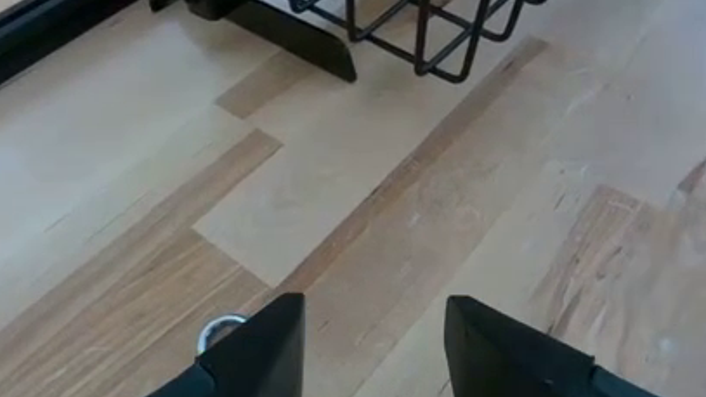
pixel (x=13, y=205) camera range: 22.4 cm.
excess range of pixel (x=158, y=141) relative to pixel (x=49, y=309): 5.1 cm.
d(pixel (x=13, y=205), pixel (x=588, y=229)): 22.6 cm.
